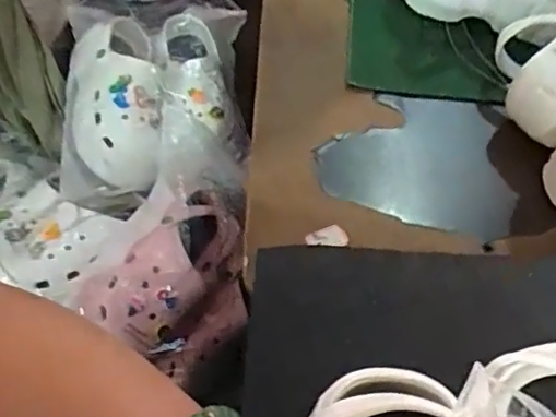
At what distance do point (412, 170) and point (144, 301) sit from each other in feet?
1.103

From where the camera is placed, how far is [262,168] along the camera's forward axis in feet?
2.149

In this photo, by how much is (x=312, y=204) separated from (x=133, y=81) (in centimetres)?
34.7

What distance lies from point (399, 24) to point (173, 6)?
0.351 meters

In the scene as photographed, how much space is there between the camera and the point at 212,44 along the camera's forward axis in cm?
92.1

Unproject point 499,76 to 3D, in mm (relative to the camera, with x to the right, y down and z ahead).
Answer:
(242, -143, 703)

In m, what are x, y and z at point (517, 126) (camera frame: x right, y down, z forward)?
(0.251, -0.086, 0.674)

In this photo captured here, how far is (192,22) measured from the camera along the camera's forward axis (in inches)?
35.71

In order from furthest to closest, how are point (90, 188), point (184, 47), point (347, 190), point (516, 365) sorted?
point (184, 47) > point (90, 188) > point (347, 190) > point (516, 365)

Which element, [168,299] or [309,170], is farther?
[168,299]

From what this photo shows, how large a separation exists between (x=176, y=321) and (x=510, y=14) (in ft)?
1.699

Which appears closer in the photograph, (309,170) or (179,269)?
(309,170)

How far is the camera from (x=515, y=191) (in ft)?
2.127

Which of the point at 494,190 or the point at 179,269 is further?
the point at 179,269

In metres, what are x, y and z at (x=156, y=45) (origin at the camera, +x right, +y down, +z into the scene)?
(-0.178, -0.238, 0.937)

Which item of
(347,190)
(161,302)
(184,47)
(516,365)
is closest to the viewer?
(516,365)

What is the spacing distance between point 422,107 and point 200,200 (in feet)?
0.993

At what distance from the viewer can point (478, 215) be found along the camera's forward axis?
2.107ft

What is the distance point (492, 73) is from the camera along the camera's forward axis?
705 mm

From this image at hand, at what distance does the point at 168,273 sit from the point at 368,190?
25.7 centimetres

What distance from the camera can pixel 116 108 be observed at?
83.8 centimetres

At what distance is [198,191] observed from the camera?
0.810m

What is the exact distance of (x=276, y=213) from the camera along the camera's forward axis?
640mm
